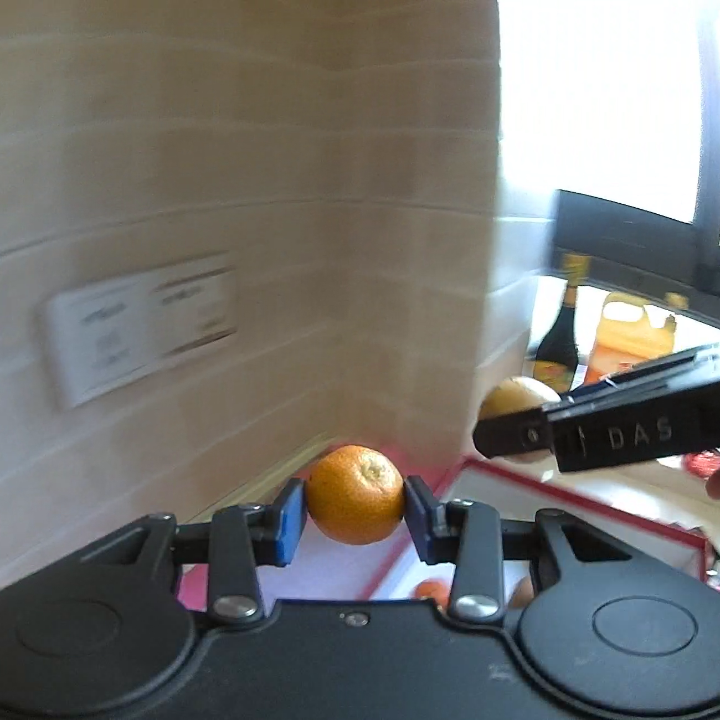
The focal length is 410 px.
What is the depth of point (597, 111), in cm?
43.4
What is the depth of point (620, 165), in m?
0.452
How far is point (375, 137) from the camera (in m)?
0.360
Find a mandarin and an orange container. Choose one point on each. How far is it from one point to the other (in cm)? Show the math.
Mandarin: at (356, 493), depth ≈ 12.9 cm
Orange container: at (631, 338), depth ≈ 49.4 cm
Gap in the image plane ≈ 41.0 cm
Depth gap = 49.4 − 12.9 = 36.5 cm
Total distance = √(gap in the image plane² + depth gap²) = √(41.0² + 36.5²) = 54.9 cm
